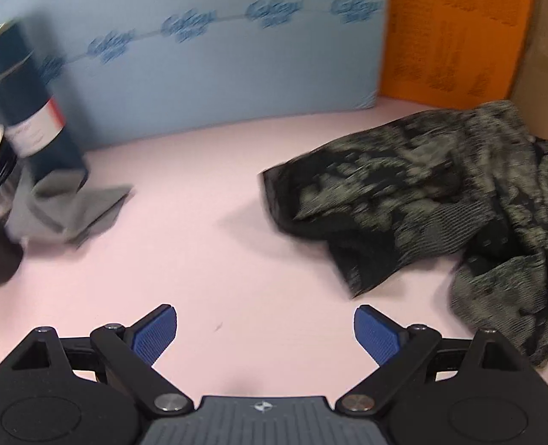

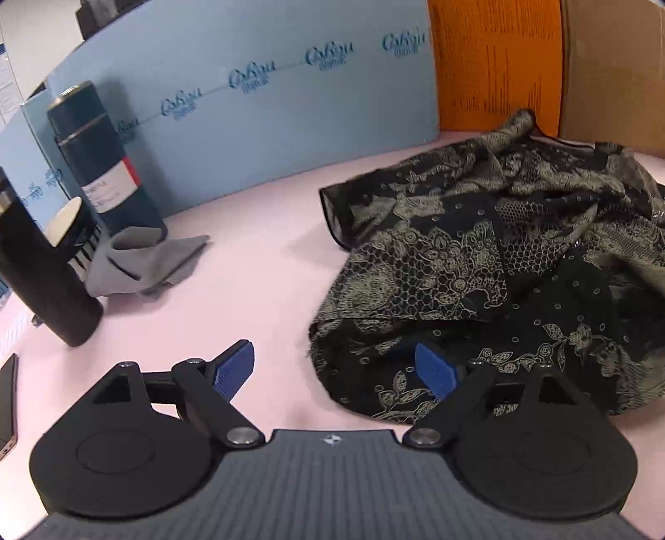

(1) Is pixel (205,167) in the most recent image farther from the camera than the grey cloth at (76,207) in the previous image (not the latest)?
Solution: Yes.
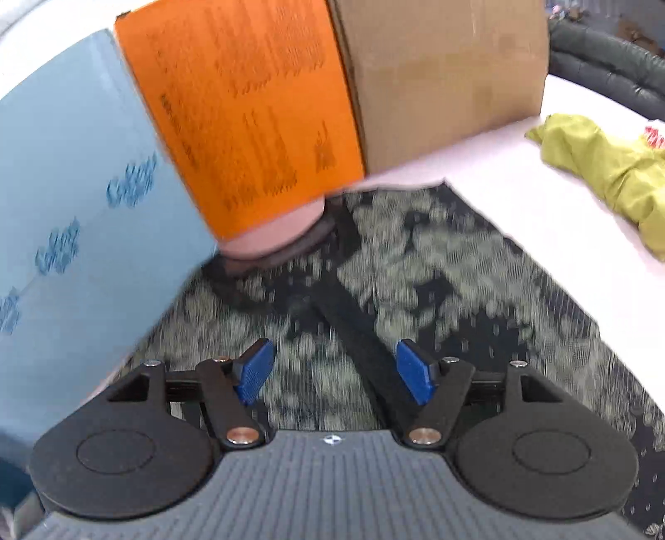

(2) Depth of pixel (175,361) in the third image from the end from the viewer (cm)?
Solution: About 21.8 centimetres.
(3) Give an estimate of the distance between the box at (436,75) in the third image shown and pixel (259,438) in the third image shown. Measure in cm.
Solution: About 39.4 centimetres.
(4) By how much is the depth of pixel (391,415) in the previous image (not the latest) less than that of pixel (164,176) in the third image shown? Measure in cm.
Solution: 6.5 centimetres.
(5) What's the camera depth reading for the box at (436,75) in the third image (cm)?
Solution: About 30.6 centimetres.
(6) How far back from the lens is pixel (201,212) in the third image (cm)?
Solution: About 30.3 centimetres.
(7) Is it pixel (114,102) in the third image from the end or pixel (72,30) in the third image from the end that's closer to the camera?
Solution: Pixel (72,30) in the third image from the end.
